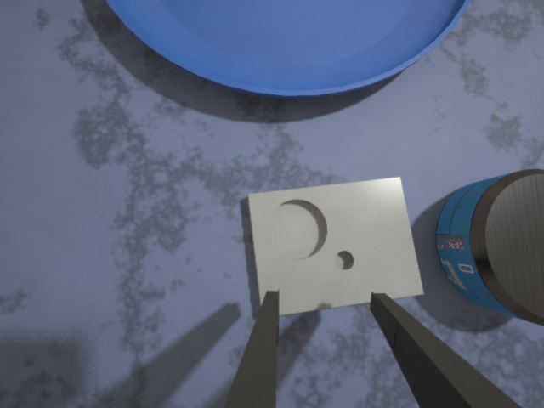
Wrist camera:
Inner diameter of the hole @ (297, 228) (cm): 4 centimetres
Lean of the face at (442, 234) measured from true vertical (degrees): 0°
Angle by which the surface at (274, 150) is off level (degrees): 0°
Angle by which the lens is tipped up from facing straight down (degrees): 8°
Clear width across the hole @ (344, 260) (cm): 1 centimetre
